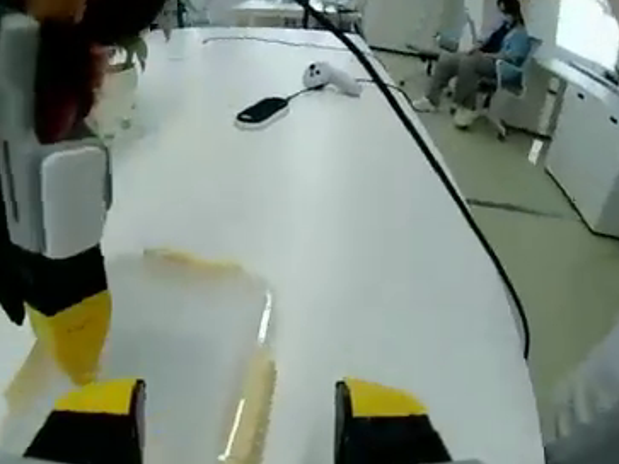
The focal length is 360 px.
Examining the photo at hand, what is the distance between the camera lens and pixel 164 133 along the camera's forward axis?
0.495 m

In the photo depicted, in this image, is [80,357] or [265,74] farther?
[265,74]

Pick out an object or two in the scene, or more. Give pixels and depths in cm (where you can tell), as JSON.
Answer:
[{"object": "yellow latch", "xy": [248, 413], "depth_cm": 20.5}, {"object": "white table", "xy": [367, 219], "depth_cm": 37.5}, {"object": "clear plastic food container", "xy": [186, 381]}]

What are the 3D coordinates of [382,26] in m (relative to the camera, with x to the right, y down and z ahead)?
(0.993, -2.428, 3.785)

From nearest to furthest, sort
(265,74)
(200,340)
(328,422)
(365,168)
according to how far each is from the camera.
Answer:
(328,422)
(200,340)
(365,168)
(265,74)

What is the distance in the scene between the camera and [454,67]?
8.543ft

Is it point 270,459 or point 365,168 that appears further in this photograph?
point 365,168

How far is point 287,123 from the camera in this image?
0.552 m

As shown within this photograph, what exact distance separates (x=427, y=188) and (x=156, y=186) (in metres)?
0.331

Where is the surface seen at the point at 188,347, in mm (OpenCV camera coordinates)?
(-83, 83, 237)

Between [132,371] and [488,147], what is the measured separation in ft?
9.549

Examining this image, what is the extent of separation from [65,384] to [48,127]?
0.202m

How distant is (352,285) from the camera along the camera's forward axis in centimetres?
30.1

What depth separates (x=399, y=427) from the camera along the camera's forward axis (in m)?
0.081

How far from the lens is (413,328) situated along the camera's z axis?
0.271 m

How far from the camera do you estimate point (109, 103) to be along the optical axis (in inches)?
16.17

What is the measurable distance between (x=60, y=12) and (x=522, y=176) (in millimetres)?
2750

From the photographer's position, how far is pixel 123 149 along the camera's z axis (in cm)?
45.3
